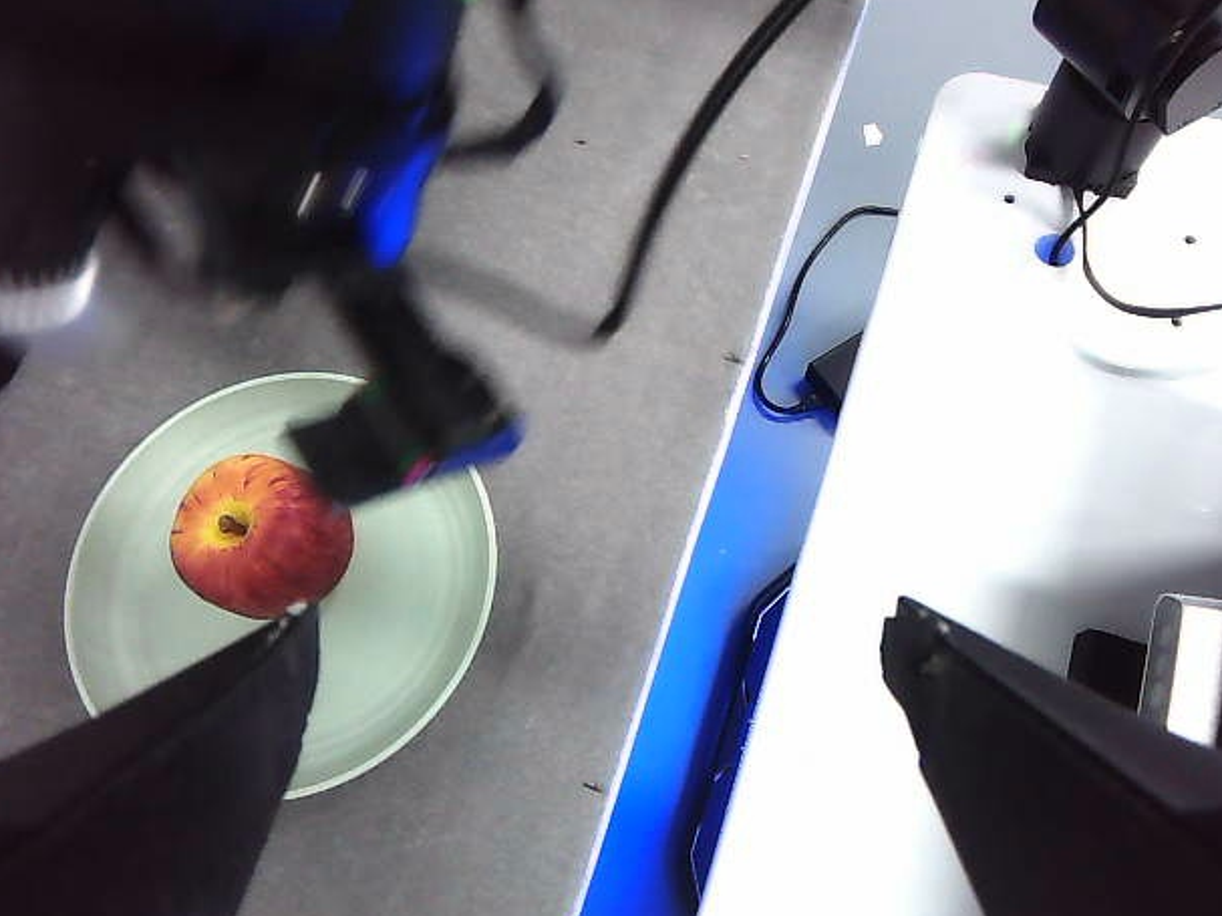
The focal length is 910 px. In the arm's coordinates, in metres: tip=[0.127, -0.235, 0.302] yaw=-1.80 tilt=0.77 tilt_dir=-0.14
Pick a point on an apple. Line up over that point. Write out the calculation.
Apple: at (260, 544)
Going straight down, the gripper lands at: (667, 770)
Gap right in the picture ≈ -0.159 m
Gap up in the picture ≈ 0.084 m
Picture right, in the arm's axes = (cos(yaw), sin(yaw)) = (cos(-1.80), sin(-1.80)) = (-0.227, -0.974)
Picture up, in the arm's axes = (-sin(yaw), cos(yaw)) = (0.974, -0.227)
Move = gap right × picture right + gap up × picture up = -0.159 × (-0.227, -0.974) + 0.084 × (0.974, -0.227) = (0.118, 0.136) m
New position = tip + move = (0.127, -0.235) + (0.118, 0.136) = (0.245, -0.099) m
Length of the move = √(0.118² + 0.136²) = 0.180 m
Already lined up (within 0.02 m)? 0.180 ≥ 0.02, so no
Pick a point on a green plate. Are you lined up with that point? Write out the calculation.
Green plate: at (403, 617)
Going straight down, the gripper lands at: (667, 770)
Gap right in the picture ≈ -0.122 m
Gap up in the picture ≈ 0.070 m
Picture right, in the arm's axes = (cos(yaw), sin(yaw)) = (cos(-1.80), sin(-1.80)) = (-0.227, -0.974)
Picture up, in the arm's axes = (-sin(yaw), cos(yaw)) = (0.974, -0.227)
Move = gap right × picture right + gap up × picture up = -0.122 × (-0.227, -0.974) + 0.070 × (0.974, -0.227) = (0.096, 0.103) m
New position = tip + move = (0.127, -0.235) + (0.096, 0.103) = (0.223, -0.132) m
Length of the move = √(0.096² + 0.103²) = 0.141 m
Lined up (within 0.02 m)? 0.141 ≥ 0.02, so no
